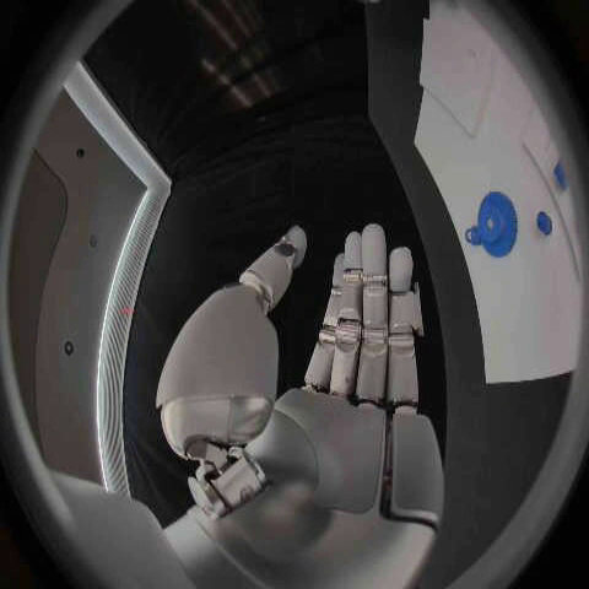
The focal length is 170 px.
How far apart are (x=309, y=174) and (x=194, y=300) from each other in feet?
2.74

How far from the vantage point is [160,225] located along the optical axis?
126.9 centimetres

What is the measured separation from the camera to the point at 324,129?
0.86 meters

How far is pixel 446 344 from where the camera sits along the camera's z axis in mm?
233

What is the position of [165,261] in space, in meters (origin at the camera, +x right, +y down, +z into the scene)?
(-1.029, -0.208, 1.068)

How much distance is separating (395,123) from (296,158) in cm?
67.9

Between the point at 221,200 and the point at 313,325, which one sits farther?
the point at 221,200

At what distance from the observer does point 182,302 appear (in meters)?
0.89

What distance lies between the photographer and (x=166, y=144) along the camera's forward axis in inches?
42.73

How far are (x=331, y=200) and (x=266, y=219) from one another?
1.073 feet

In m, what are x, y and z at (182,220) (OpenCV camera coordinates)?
(-0.919, -0.481, 1.116)

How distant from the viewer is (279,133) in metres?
0.99

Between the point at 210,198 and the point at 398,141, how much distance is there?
3.820 feet

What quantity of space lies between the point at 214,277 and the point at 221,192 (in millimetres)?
529

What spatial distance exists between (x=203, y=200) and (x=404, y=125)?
4.157 ft

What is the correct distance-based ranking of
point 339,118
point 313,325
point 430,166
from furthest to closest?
point 339,118, point 313,325, point 430,166

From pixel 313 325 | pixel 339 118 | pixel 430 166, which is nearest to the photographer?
pixel 430 166

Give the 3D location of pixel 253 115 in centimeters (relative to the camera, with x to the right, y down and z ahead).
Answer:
(-32.8, -108.5, 97.1)

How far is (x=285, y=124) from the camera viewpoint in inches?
38.79

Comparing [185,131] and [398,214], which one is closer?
[398,214]

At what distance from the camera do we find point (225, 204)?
95.8cm

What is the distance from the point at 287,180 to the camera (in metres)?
0.83
